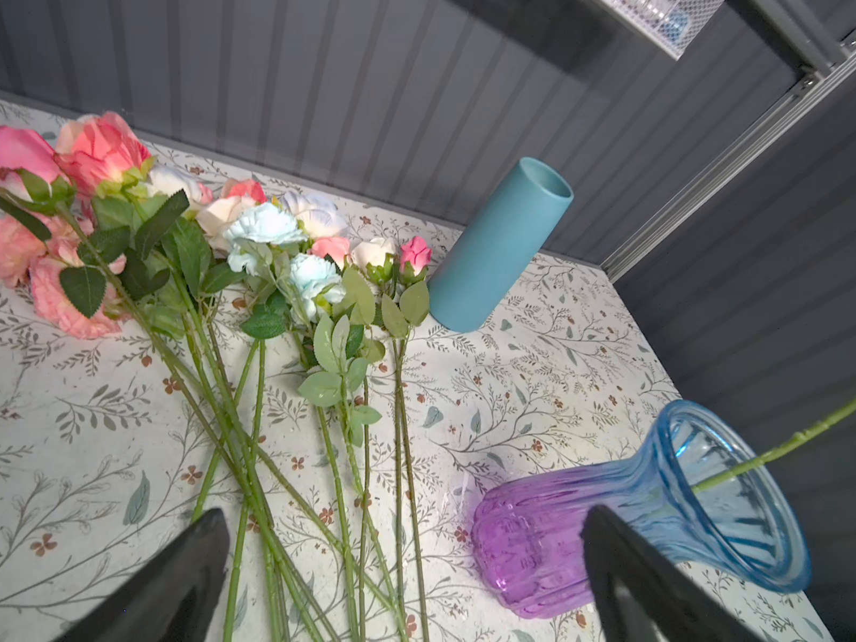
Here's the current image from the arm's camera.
After giving the photo a quarter turn to the right, is the gripper below or above the pink rose at (100, 148)? Format: JSON
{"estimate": "below"}
If the gripper slid straight sideways into the pink rose at (100, 148), which side of the pink rose at (100, 148), as the camera sees it, would take the hit, right or left? Format: JSON
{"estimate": "right"}
If you extend the line from the matte teal cylinder at (506, 232) through the vase at (695, 529) beyond the vase at (695, 529), does it keep heading right or left horizontally? Format: JSON
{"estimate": "right"}
If a second camera were placed far out along the first camera's view direction, facing back at it, which object would it see as more distant, the matte teal cylinder at (506, 232) or the vase at (695, 529)? Format: JSON
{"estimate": "the vase"}
Would the right arm have the shorter reach to the pink ruffled bloom at (17, 148), if arms stood at the photo's left and right edges? Format: JSON
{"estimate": "no"}
If this photo were printed on thin paper and viewed through the back against a light, would the pink ruffled bloom at (17, 148) appear to the left or right of the matte teal cylinder at (506, 232)? Format: JSON
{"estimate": "right"}
